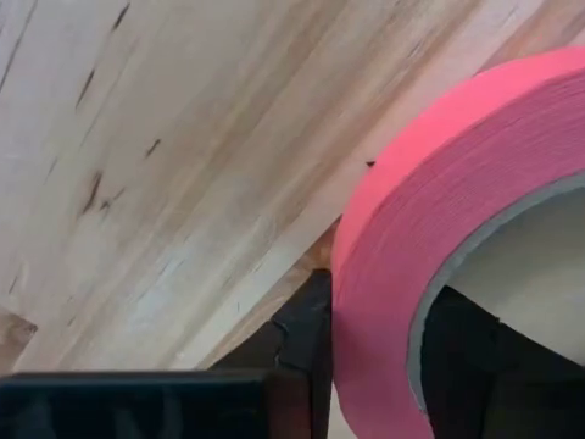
Need to know how much deeper pixel (267, 60) is than pixel (219, 415). Answer in cm. 4.5cm
Which of the pink roll near (373, 293) and pixel (1, 357) is at the front, depth-wise? the pink roll near (373, 293)
Can you see whether pixel (305, 357) or pixel (150, 273) is farther from the camera? pixel (150, 273)
